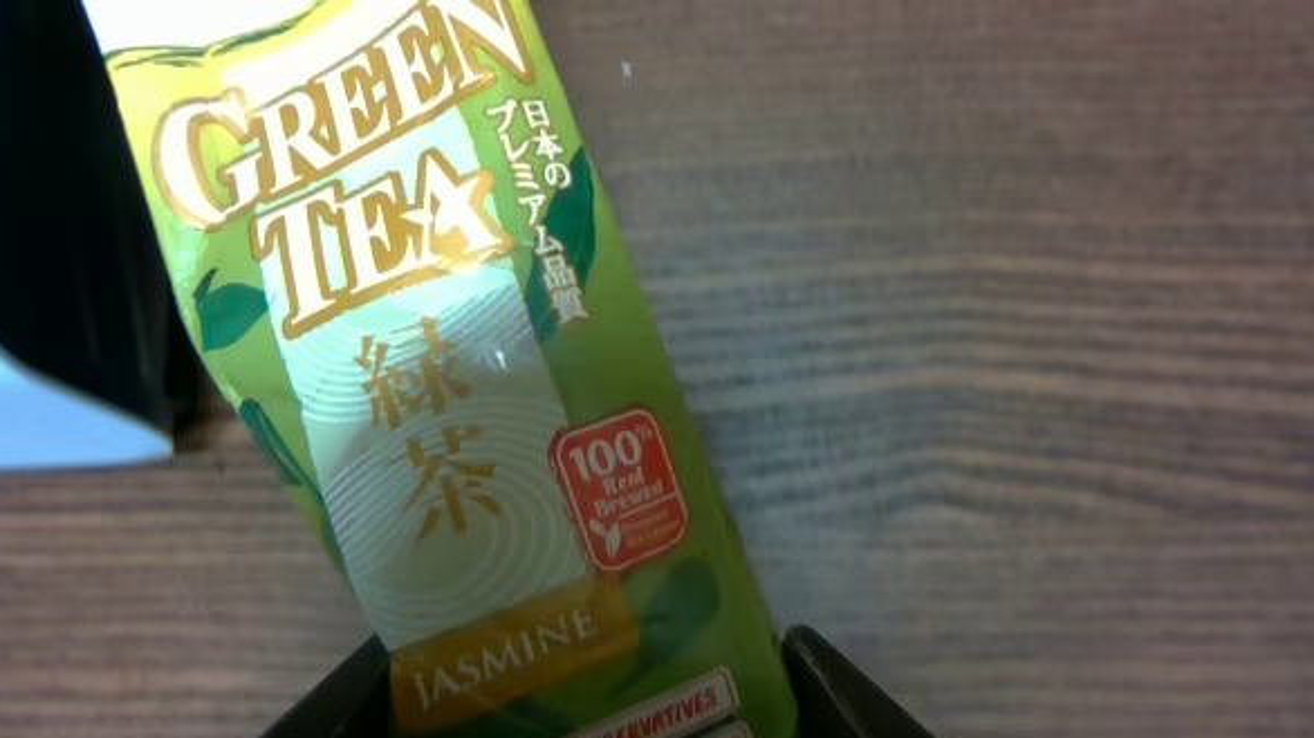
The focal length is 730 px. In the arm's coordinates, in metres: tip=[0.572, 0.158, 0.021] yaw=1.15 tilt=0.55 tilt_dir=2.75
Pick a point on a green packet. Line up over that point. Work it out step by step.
Green packet: at (411, 299)
Going straight down, the gripper lands at: (594, 667)
Gap right in the picture ≈ -0.021 m
Gap up in the picture ≈ 0.044 m
Picture right, in the arm's axes = (cos(yaw), sin(yaw)) = (cos(1.15), sin(1.15)) = (0.408, 0.913)
Picture up, in the arm's axes = (-sin(yaw), cos(yaw)) = (-0.913, 0.408)
Move = gap right * picture right + gap up * picture up = -0.021 * (0.408, 0.913) + 0.044 * (-0.913, 0.408) = (-0.049, -0.001) m
New position = tip + move = (0.572, 0.158) + (-0.049, -0.001) = (0.523, 0.157) m
Distance to move = sqrt((-0.049)^2 + (-0.001)^2) = 0.049 m
Lined up already (within 0.02 m)? 0.049 >= 0.02, so no
